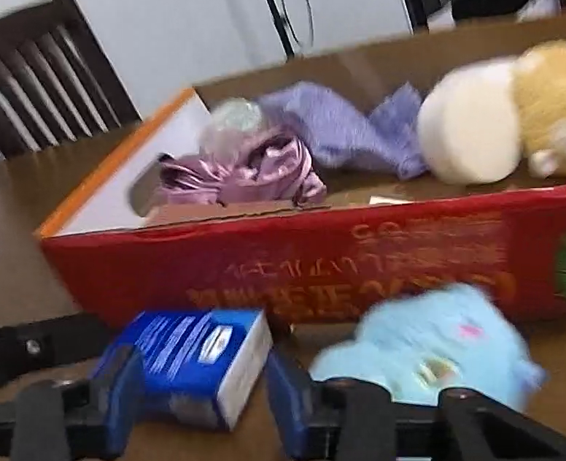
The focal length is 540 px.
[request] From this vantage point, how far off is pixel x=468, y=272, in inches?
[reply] Close to 8.0in.
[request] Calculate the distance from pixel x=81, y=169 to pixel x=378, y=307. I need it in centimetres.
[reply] Looks like 45.9cm.
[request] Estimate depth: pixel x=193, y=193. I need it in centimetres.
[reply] Around 34.3cm.
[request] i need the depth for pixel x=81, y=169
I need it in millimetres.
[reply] Looks like 580mm.
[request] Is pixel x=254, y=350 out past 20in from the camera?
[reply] no
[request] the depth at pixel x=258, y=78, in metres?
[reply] Estimated at 0.417m.
